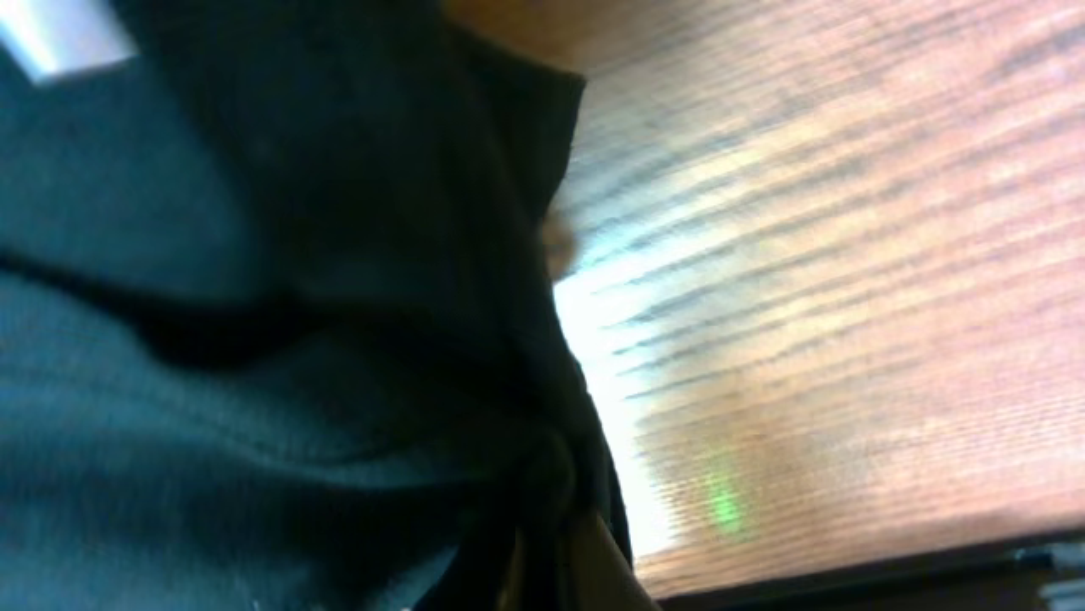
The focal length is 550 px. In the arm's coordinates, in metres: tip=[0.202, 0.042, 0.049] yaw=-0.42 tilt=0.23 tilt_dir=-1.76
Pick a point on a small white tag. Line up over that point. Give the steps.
Small white tag: pixel (65, 39)
Spot straight below the gripper: (526, 298)
Offset right in the picture ~ -0.084 m
Offset up in the picture ~ 0.062 m
Picture right, in the arm's axes = (cos(yaw), sin(yaw)) = (cos(-0.42), sin(-0.42)) = (0.913, -0.408)
Picture up, in the arm's axes = (-sin(yaw), cos(yaw)) = (0.408, 0.913)
Move = offset right * picture right + offset up * picture up = -0.084 * (0.913, -0.408) + 0.062 * (0.408, 0.913) = (-0.051, 0.091) m
New position = tip + move = (0.202, 0.042) + (-0.051, 0.091) = (0.151, 0.133) m
Distance to move = sqrt((-0.051)**2 + 0.091**2) = 0.104 m
Lined up before the move (within 0.02 m)? 0.104 >= 0.02, so no
